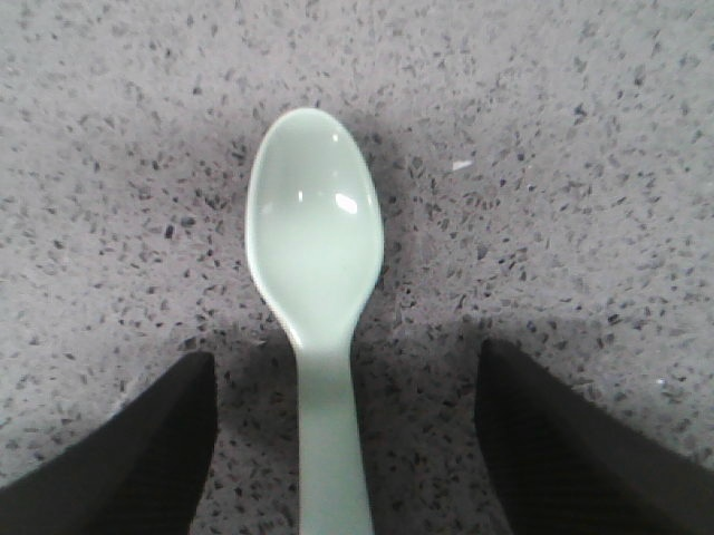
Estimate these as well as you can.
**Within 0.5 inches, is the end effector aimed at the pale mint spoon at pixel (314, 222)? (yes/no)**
no

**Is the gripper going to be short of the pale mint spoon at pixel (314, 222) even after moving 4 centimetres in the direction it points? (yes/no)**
no

